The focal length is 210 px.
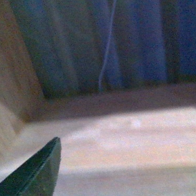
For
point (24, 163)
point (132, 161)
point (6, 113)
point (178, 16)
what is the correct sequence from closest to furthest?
point (24, 163)
point (132, 161)
point (6, 113)
point (178, 16)

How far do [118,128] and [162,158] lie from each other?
0.139 m

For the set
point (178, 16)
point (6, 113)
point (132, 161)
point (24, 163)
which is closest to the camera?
point (24, 163)

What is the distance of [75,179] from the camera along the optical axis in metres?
0.384

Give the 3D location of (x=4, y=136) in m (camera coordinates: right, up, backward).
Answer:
(-0.201, -0.084, -0.465)

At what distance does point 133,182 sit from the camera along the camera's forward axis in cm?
36.4

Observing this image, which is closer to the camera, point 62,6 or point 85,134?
point 85,134

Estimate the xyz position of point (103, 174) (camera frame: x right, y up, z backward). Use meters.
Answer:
(0.011, -0.136, -0.369)

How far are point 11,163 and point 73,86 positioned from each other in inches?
14.24

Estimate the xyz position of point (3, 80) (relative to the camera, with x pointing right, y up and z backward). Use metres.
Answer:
(-0.214, 0.040, -0.491)

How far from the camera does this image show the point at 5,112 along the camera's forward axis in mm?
481

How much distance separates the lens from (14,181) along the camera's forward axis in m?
0.072

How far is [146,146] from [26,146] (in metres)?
0.275

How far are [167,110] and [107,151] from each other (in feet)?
0.633

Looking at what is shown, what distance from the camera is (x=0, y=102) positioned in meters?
0.468

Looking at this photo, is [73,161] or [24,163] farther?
[73,161]

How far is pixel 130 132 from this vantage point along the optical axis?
452 millimetres

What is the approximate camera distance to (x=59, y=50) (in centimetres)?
69.0

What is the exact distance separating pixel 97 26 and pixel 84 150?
382 mm

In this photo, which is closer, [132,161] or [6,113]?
[132,161]

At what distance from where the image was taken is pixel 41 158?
8.3 cm

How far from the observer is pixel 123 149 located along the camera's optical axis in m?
0.408

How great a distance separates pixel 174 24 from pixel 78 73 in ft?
1.119
